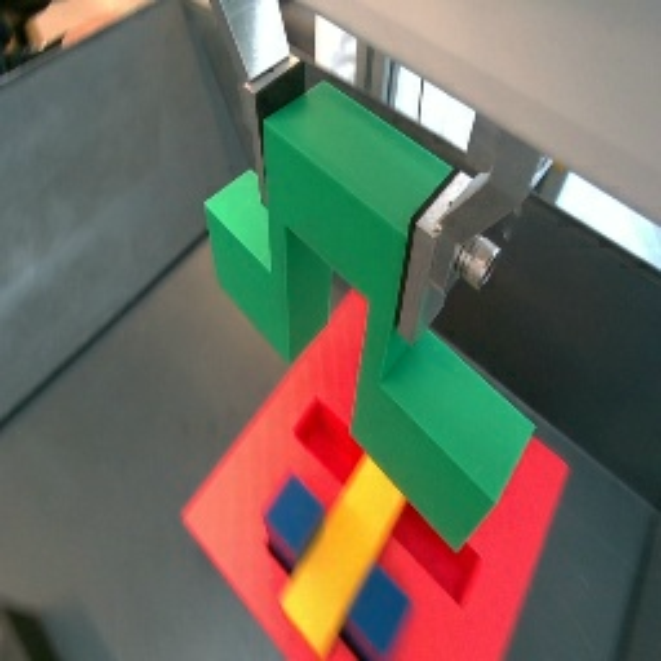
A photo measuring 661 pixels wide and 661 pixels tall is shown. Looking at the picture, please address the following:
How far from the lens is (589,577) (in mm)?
352

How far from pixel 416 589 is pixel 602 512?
0.211 m

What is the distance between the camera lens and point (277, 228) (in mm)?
158

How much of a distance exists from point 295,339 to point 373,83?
34.5cm

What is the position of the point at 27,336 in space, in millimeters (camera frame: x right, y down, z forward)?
(-308, 5, 415)

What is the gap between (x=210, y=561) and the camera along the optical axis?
355 millimetres

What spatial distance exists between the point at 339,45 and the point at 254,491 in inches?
14.98

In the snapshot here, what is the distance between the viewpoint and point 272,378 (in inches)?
17.19

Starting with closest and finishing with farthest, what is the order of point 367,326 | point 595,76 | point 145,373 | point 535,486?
point 595,76 < point 367,326 < point 535,486 < point 145,373

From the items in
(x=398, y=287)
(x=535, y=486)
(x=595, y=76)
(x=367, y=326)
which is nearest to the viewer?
(x=595, y=76)

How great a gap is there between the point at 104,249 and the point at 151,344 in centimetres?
10.0

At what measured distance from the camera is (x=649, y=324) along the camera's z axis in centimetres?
31.6

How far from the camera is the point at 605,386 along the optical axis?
36.1cm

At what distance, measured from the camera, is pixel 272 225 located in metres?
0.160

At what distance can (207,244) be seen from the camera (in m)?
0.521

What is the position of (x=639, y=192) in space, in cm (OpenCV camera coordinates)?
(4.9, -1.6, 6.2)

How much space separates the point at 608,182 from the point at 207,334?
1.426ft

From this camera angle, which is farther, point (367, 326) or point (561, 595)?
point (561, 595)

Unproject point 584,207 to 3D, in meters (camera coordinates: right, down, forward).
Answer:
(0.251, -0.088, 0.383)

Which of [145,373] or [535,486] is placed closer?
[535,486]

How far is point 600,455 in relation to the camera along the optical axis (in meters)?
0.394

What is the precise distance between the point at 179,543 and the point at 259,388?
0.442 feet

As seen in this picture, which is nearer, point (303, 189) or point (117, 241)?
point (303, 189)
